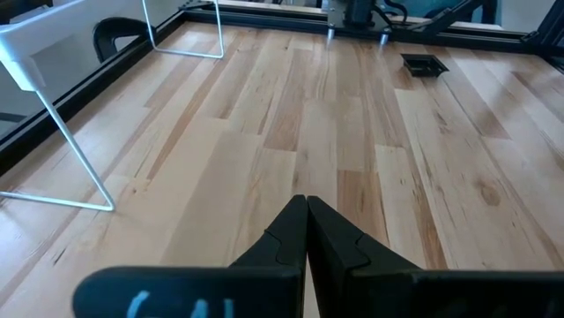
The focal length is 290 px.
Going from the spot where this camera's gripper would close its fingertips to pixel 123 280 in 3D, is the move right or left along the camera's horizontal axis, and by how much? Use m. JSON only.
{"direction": "left", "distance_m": 0.029}

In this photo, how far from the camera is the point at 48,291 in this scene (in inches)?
7.86

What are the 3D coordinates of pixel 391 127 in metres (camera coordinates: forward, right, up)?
(0.366, 0.138, 0.044)

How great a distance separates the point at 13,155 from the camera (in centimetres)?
28.4

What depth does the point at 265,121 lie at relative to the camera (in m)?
0.363

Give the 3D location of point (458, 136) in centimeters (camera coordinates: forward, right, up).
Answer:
(36.0, 22.2, 3.3)

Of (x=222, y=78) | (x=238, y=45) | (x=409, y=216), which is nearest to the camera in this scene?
(x=409, y=216)

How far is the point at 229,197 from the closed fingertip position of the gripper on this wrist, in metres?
0.173

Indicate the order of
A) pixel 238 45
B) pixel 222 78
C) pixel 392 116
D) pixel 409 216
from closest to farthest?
pixel 409 216, pixel 392 116, pixel 222 78, pixel 238 45

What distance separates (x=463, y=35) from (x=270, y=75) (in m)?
0.411

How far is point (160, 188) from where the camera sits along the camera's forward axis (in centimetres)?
27.4

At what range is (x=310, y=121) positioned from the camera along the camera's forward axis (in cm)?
36.7

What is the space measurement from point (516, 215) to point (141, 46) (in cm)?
55.7

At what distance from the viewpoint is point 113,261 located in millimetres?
218

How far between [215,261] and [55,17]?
0.189 metres

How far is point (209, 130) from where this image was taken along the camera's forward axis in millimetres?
344

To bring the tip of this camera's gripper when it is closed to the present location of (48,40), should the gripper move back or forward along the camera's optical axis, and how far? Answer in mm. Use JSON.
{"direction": "forward", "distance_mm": 53}

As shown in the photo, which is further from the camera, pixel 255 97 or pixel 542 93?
pixel 542 93

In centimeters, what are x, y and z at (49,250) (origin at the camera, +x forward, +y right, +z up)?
(22.2, -18.4, -6.9)

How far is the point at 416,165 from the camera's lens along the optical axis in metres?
0.317

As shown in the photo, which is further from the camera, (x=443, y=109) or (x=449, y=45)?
(x=449, y=45)

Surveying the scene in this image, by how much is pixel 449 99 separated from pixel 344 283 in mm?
449

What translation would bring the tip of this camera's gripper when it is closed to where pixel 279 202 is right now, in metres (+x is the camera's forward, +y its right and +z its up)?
(0.160, -0.014, -0.019)

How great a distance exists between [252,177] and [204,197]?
0.166 feet

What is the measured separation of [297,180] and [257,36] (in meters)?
0.386

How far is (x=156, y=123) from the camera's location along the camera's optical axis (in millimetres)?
349

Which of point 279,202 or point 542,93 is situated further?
point 542,93
